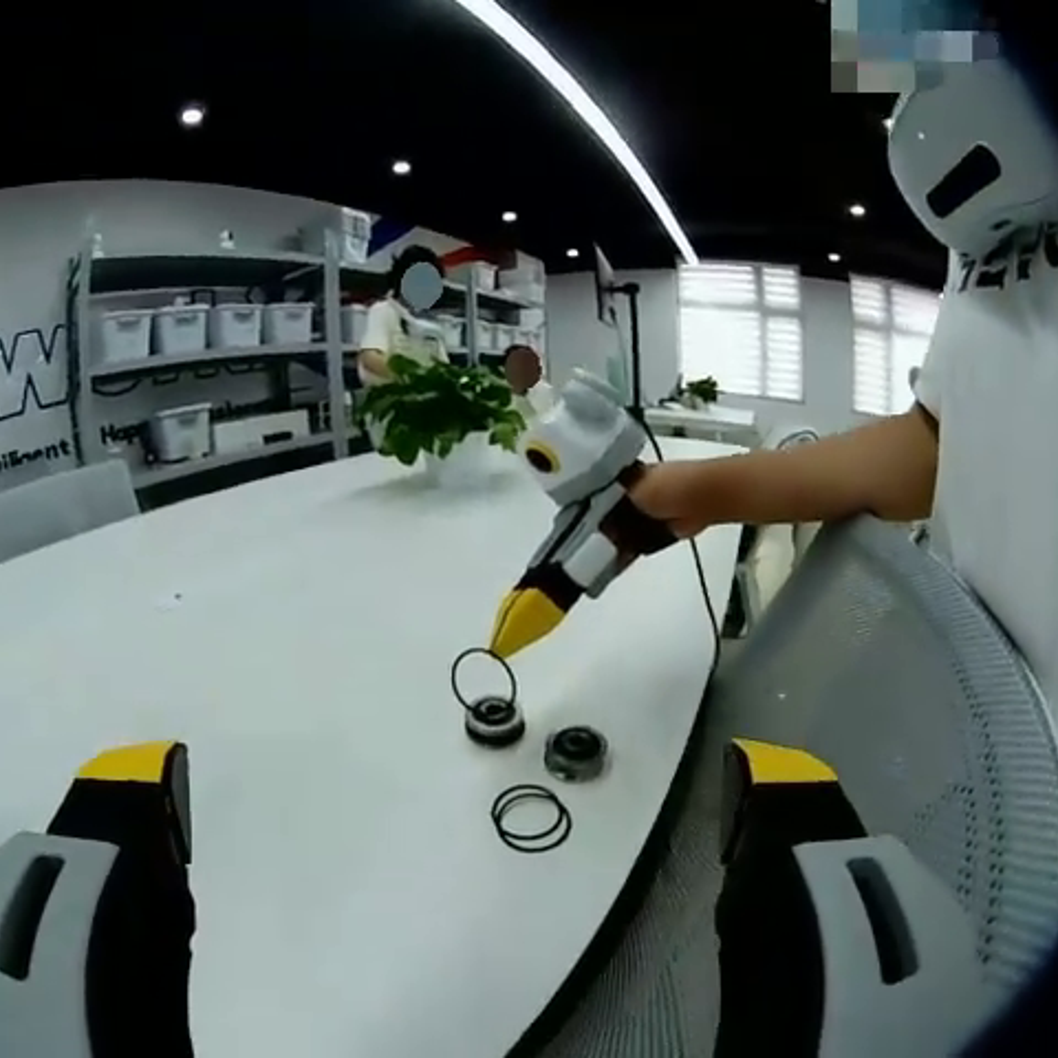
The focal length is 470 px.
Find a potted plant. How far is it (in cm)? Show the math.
Position in the image: (441, 411)
Opposite edges: (422, 457), (463, 369)
Apparent size = √((463 − 422)² + (457 − 369)²) = 97 px
Real size ≈ 20.9 cm
Distance = focal length × real size ÷ apparent size = 470 × 20.9 ÷ 97 = 101.3 cm
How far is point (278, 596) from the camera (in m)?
0.540
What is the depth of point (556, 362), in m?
5.847
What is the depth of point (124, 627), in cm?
45.1
